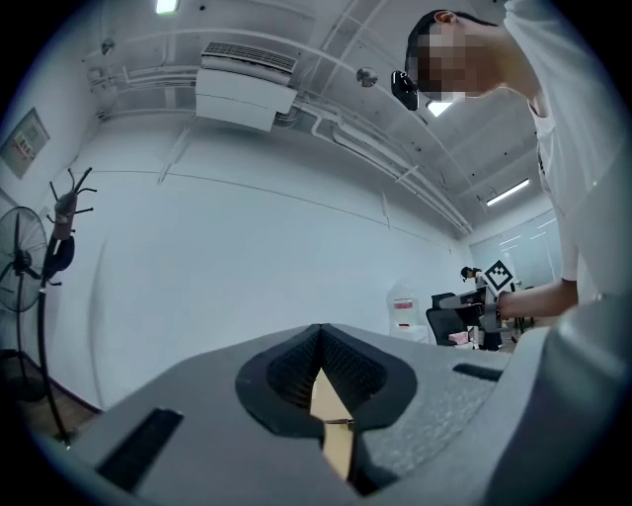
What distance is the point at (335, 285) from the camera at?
1.32 metres
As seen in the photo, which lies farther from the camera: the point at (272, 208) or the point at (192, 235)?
the point at (272, 208)
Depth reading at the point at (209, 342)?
0.77 metres
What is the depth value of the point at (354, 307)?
1.32 metres
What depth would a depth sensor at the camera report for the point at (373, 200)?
2.05 metres
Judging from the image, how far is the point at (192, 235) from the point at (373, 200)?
2.19 metres
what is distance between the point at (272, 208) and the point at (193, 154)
1.05 metres
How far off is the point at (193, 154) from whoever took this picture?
1.09 metres
